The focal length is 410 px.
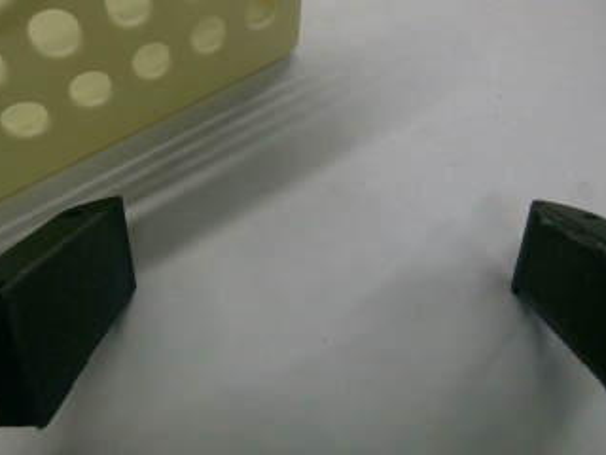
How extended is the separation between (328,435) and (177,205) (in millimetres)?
64

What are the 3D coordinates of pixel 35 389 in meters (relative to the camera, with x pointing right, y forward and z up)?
(-0.040, 0.060, -0.024)

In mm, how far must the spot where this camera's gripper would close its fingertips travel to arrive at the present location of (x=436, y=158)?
35

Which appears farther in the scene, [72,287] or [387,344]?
[387,344]

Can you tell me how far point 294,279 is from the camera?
0.321 ft

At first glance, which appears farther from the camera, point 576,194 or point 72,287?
point 576,194

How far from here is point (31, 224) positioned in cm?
10.1

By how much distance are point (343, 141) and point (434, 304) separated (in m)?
0.049

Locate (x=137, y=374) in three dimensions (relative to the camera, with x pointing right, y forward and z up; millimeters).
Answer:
(-36, 89, -32)

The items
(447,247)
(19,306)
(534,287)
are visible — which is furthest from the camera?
(447,247)

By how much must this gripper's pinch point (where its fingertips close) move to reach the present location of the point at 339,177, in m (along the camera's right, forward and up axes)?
(0.001, -0.002, 0.015)

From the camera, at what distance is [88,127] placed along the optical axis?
9.9cm

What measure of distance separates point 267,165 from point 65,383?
0.067 m

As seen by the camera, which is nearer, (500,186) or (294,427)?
(294,427)

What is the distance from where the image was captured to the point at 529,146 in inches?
4.51

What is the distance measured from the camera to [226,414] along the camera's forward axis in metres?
0.086

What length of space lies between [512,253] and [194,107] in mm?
93

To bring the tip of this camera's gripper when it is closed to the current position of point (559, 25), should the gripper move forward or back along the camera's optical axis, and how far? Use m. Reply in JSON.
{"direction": "forward", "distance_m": 0.023}

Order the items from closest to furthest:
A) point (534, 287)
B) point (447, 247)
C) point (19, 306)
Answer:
point (19, 306), point (534, 287), point (447, 247)

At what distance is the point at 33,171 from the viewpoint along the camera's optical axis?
10.0cm

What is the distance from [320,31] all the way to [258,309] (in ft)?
0.295

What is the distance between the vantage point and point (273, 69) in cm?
12.3

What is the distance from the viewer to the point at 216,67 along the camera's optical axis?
0.355 ft

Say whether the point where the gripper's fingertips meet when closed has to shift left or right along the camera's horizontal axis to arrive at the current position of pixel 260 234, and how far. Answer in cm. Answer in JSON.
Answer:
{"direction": "left", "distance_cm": 1.9}

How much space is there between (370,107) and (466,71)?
0.111 feet

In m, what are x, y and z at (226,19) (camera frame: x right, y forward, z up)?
(-0.018, 0.098, 0.050)

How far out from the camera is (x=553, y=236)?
7.5 centimetres
